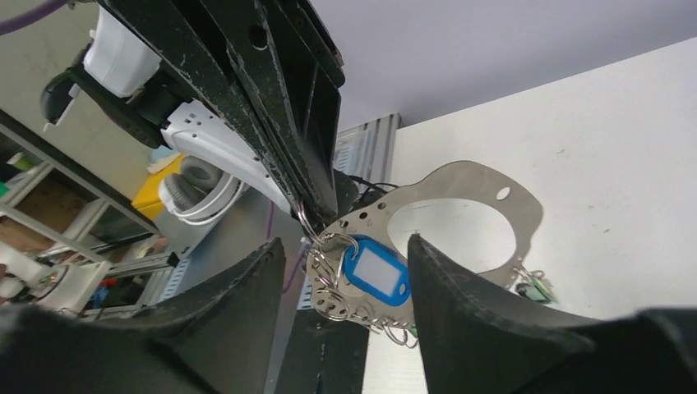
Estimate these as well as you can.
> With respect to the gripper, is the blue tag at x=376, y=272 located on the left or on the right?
Right.
